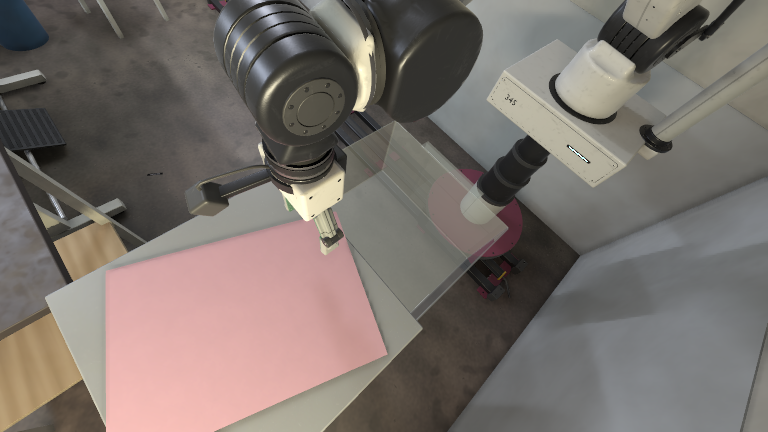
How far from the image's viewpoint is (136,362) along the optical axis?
382 mm

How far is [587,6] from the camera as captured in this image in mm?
1055

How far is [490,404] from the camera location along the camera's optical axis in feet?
3.538

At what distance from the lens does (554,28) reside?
3.814 ft

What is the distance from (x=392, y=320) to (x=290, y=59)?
1.335 feet

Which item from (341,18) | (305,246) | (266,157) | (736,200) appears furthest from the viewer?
(736,200)

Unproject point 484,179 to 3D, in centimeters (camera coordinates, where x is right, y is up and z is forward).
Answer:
(40.8, 14.8, 116.2)

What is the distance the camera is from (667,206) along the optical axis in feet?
3.953

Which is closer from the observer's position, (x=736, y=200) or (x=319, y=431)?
(x=319, y=431)

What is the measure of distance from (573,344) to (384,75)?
3.822 ft

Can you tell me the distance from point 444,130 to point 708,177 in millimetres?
1245

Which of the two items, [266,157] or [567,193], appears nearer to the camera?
[266,157]

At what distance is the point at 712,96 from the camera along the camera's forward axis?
60.7 cm

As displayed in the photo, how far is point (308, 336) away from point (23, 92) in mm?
2269

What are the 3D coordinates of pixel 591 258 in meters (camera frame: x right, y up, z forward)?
(1.087, -0.223, 1.498)

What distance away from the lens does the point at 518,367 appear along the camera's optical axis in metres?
1.147

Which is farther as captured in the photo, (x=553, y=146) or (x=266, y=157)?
(x=553, y=146)

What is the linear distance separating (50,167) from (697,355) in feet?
8.036

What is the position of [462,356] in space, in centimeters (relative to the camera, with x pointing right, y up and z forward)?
(35.6, -63.6, 129.5)

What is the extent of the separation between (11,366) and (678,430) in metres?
1.642

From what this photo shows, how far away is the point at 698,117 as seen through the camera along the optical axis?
642mm

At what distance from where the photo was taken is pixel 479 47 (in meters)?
0.224

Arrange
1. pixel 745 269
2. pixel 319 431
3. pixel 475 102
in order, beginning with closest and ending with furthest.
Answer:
pixel 319 431, pixel 745 269, pixel 475 102
